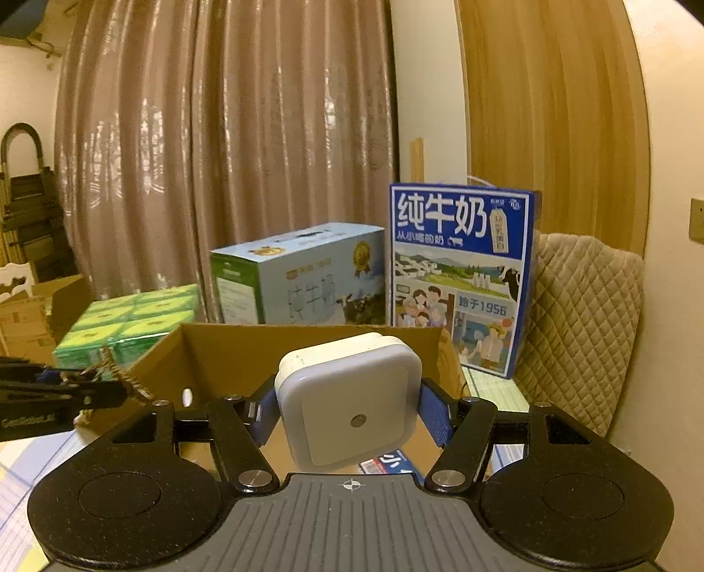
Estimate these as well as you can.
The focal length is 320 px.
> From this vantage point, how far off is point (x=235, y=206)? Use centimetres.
Roughly 128.1 centimetres.
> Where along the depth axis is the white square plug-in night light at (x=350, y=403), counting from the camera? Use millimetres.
It's 114 millimetres away.
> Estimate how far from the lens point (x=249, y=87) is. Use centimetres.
Approximately 114.7 centimetres.
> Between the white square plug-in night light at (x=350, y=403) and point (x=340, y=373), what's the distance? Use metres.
Looks like 0.014 metres.
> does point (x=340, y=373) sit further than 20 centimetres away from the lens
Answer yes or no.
No
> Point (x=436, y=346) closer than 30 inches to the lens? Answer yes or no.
Yes
